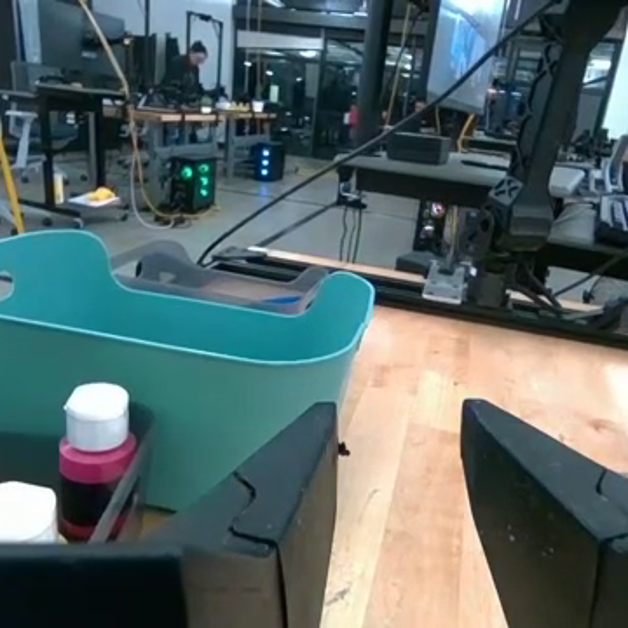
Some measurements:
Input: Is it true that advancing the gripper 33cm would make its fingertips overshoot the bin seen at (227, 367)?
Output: yes
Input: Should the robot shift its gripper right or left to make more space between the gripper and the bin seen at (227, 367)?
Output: right
